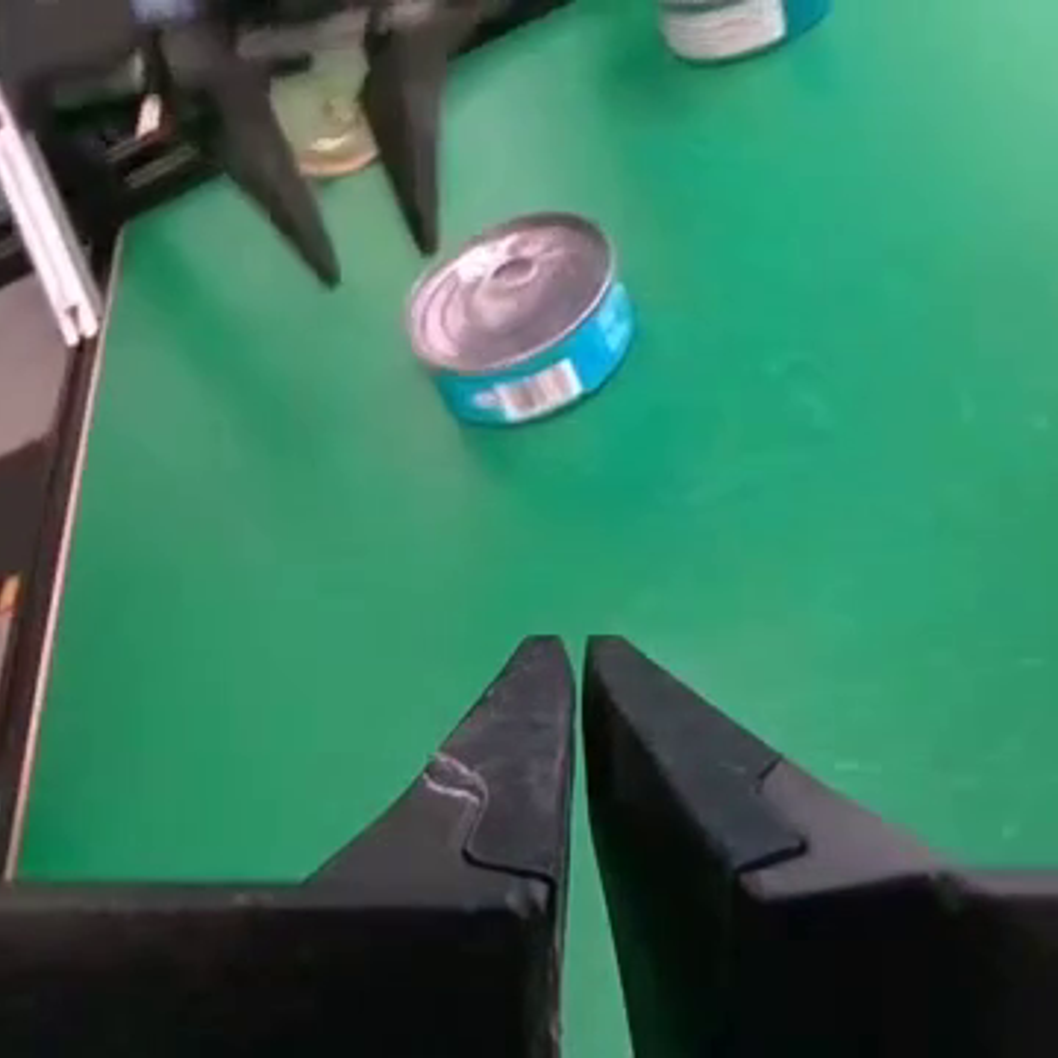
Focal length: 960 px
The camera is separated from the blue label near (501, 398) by 0.350 metres.
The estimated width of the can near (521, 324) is 0.077 metres.
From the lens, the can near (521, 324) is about 0.347 metres away.
